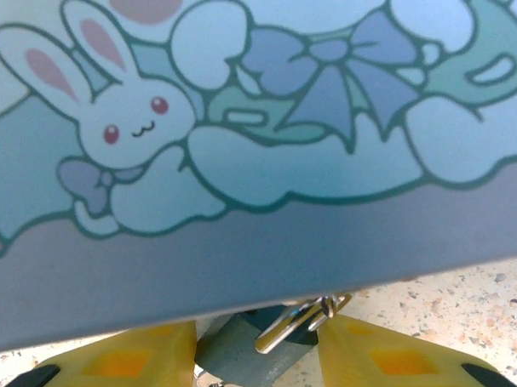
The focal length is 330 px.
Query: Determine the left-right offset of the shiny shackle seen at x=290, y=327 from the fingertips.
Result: 0.007 metres right
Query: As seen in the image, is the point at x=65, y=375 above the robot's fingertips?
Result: no
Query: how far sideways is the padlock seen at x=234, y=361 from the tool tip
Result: 0.006 metres left
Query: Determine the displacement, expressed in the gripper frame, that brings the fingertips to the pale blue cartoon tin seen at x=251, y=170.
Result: 0.001 metres left, then 0.060 metres up, then 0.034 metres back
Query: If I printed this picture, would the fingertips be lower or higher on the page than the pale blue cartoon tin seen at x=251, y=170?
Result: lower
